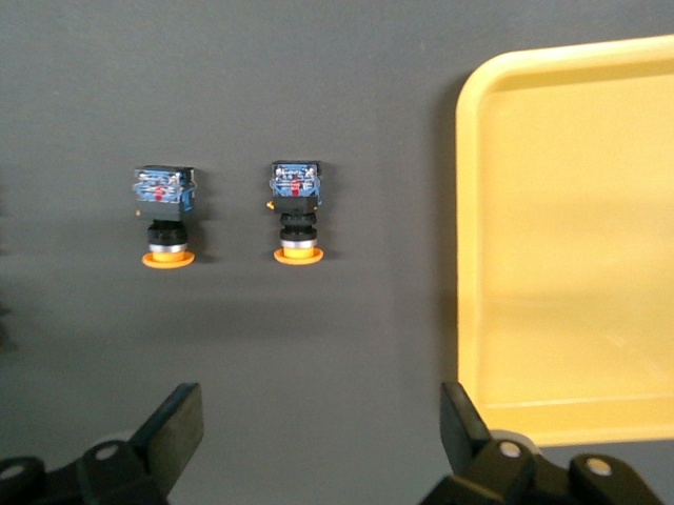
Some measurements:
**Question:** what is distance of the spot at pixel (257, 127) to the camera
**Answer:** ~31.4 centimetres

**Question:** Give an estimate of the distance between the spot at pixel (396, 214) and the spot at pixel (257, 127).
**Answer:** ~12.9 centimetres

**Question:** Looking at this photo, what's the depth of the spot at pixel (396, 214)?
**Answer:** ~33.2 centimetres

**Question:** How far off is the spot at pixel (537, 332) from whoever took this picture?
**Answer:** ~36.1 centimetres

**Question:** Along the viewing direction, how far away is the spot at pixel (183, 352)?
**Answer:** ~38.5 centimetres

